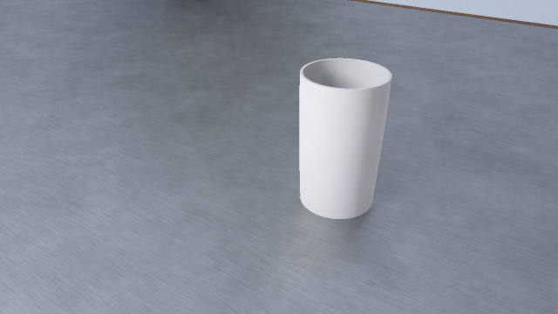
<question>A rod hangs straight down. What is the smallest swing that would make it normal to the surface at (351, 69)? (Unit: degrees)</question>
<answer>90</answer>
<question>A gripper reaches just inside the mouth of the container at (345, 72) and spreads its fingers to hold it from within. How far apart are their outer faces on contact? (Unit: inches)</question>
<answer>2.3</answer>
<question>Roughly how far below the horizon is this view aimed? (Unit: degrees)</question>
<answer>30</answer>
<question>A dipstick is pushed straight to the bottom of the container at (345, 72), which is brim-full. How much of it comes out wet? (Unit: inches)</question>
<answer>3.9</answer>
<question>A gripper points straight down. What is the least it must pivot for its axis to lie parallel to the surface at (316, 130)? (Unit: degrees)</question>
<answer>1</answer>
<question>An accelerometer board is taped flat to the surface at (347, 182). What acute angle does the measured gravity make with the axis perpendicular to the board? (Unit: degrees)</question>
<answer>88</answer>
